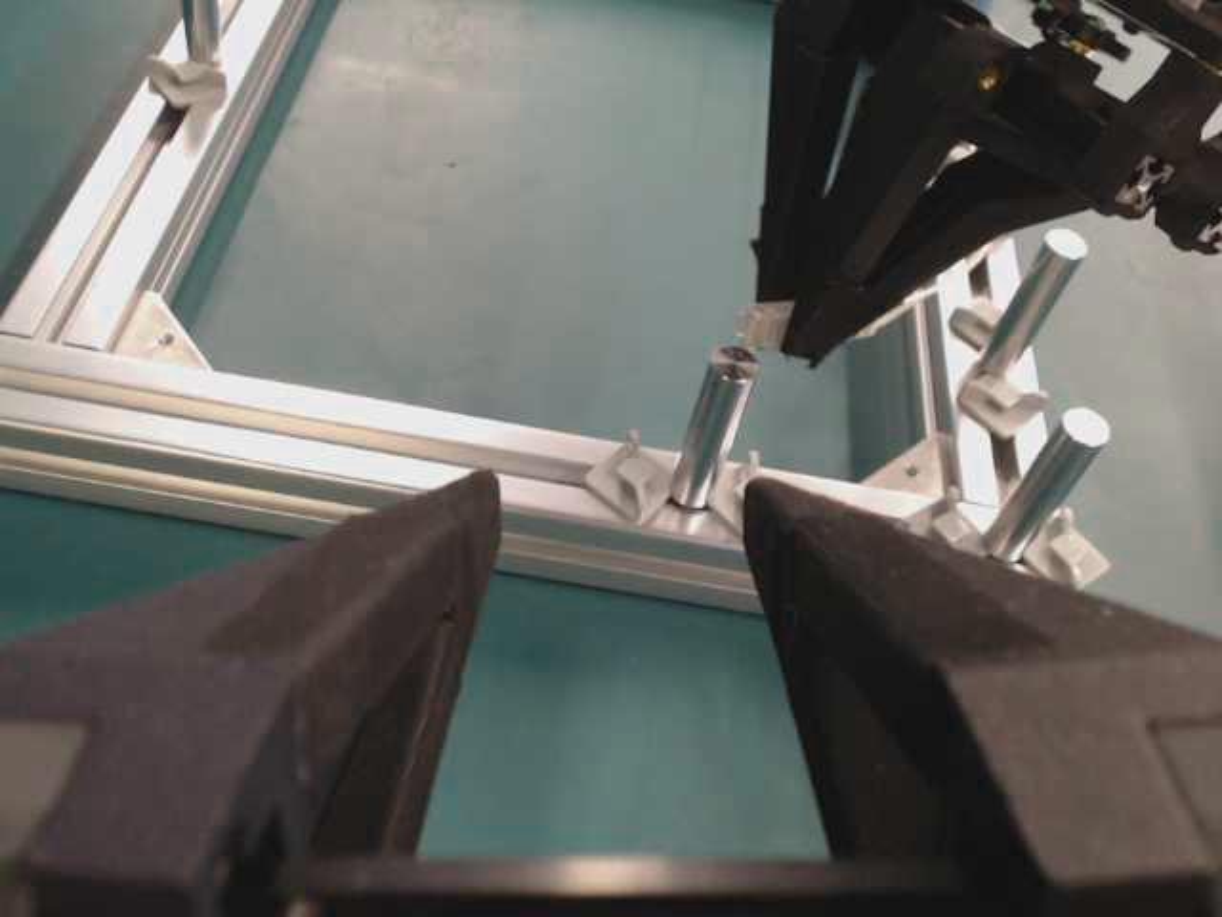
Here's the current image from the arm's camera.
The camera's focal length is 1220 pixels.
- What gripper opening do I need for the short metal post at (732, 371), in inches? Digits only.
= 0.5
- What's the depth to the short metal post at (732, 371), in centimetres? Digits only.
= 29.2
